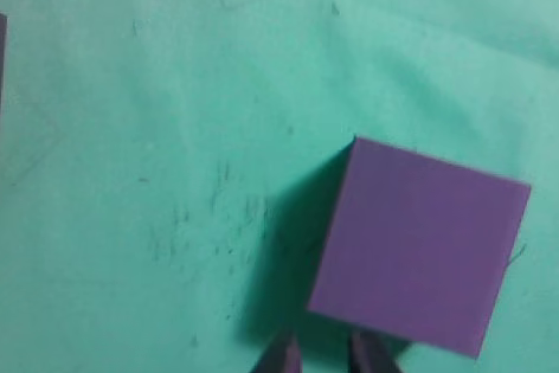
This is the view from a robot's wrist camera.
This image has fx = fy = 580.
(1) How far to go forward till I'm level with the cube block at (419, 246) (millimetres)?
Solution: 55 millimeters.
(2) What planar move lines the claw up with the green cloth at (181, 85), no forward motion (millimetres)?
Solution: 50 millimeters to the left, then 23 millimeters up.
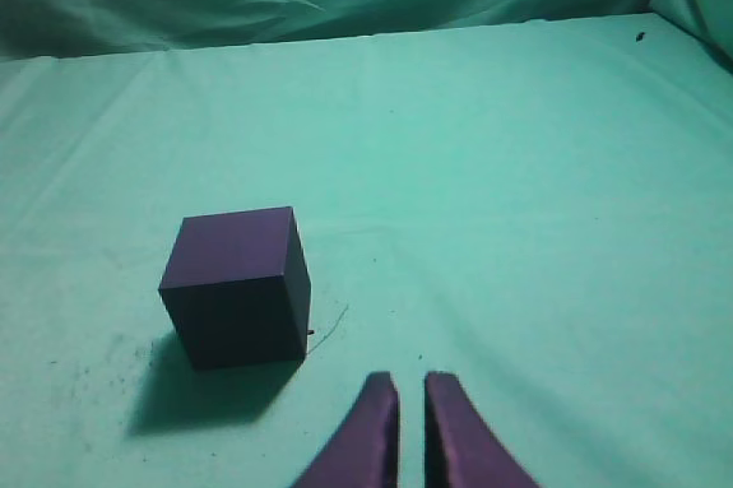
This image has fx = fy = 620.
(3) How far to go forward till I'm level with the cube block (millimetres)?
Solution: 134 millimeters.
